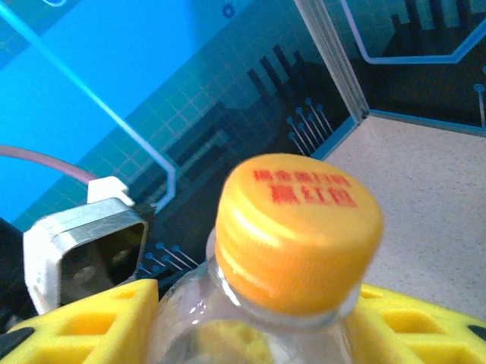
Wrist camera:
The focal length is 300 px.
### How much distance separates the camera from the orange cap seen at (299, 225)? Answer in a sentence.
The distance between the lens and the orange cap seen at (299, 225) is 5.5 cm.

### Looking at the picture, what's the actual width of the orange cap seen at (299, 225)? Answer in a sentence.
Edge to edge, the orange cap seen at (299, 225) spans 3.2 cm.

